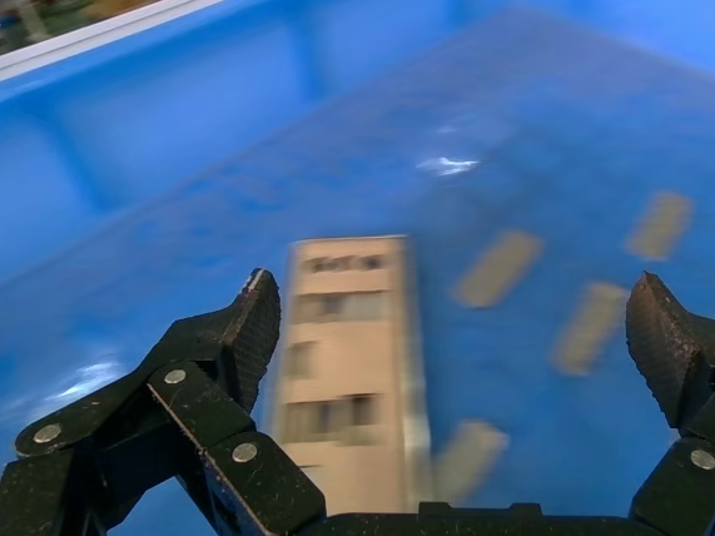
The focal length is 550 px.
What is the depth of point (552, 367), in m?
0.193
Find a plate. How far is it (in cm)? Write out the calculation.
Pixel: (347, 353)
Edges: (276, 378), (419, 372)
Size in the image = sqrt((419 - 276)**2 + (378 - 372)**2) = 143 px
Real size ~ 4.8 cm
Depth = focal length * real size / size in the image = 550 * 4.8 / 143 = 18.5 cm
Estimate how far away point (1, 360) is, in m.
0.200
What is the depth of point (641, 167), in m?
0.266
